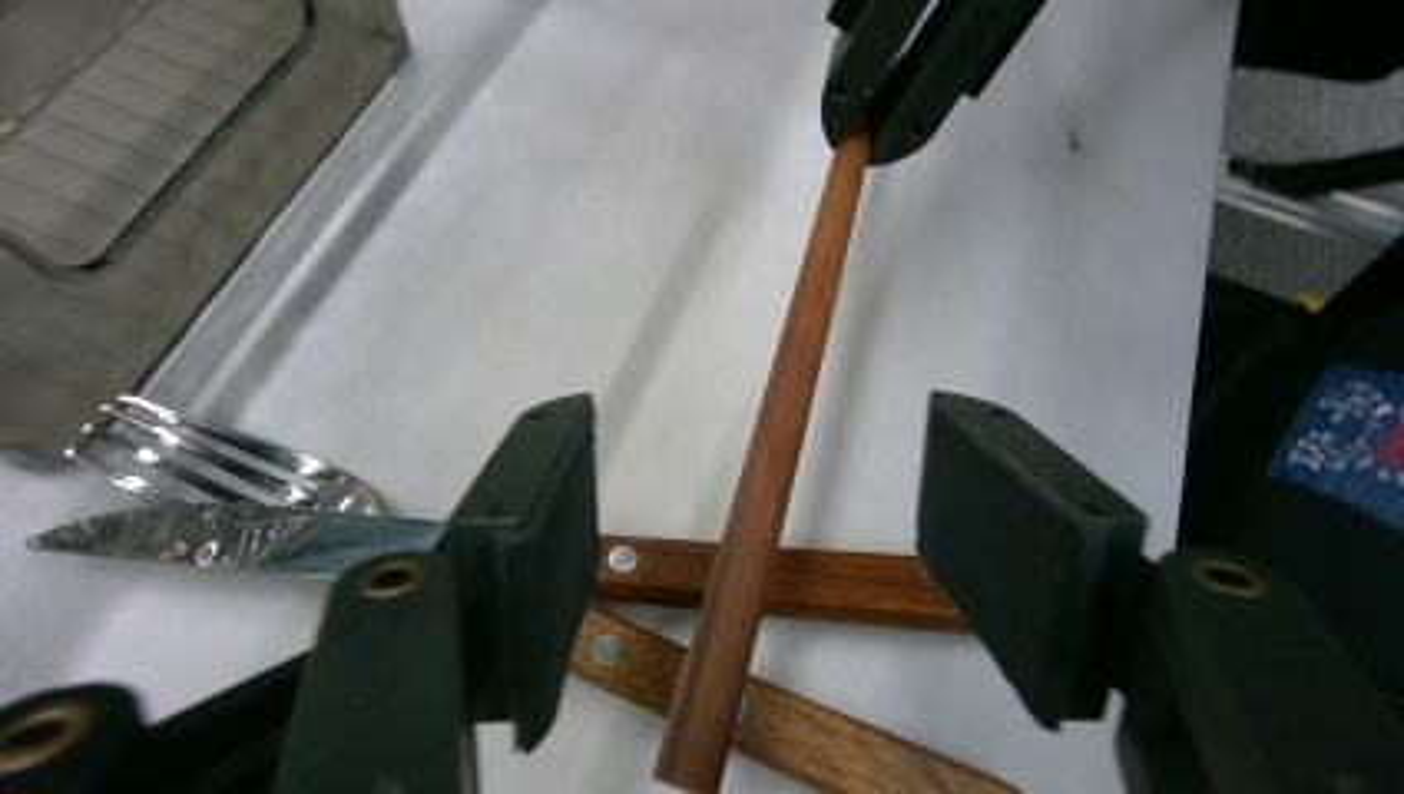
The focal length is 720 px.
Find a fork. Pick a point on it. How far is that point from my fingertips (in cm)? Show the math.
Where the fingertips would meet: pixel (763, 445), depth ≈ 11.4 cm
Fork: pixel (167, 454), depth ≈ 15.9 cm
Forward = object depth − fingertip depth = 15.9 − 11.4 = 4.5 cm
Right of the fingertips ≈ -12.9 cm
Down from the fingertips ≈ 0.5 cm
Distance = √(forward² + right² + down²) = √(4.5² + (-12.9)² + 0.5²) = 13.7 cm
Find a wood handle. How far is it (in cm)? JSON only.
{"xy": [743, 577], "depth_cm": 8.4}
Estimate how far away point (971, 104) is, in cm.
22.8
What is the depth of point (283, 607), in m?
0.151
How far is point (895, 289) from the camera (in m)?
0.197
